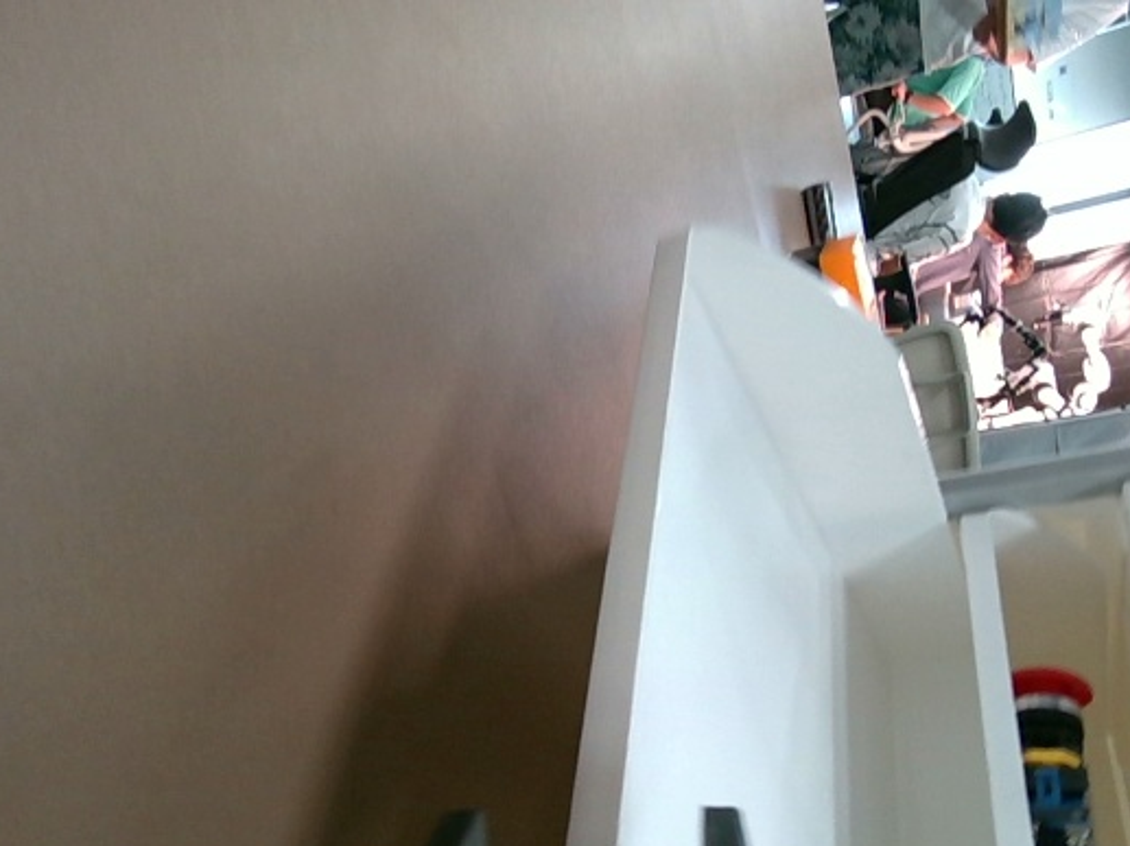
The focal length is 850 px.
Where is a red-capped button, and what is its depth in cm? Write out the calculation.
Pixel: (1052, 744)
Endpoints: (1025, 776), (1088, 773)
Span in the image = √((1088 − 1025)² + (776 − 773)²) = 63 px
Physical span ≈ 2.3 cm
Distance from the camera = focal length × physical span ÷ span in the image = 850 × 2.3 ÷ 63 = 31.0 cm
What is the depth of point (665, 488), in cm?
23.3
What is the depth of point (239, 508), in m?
0.199
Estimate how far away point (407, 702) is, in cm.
24.4
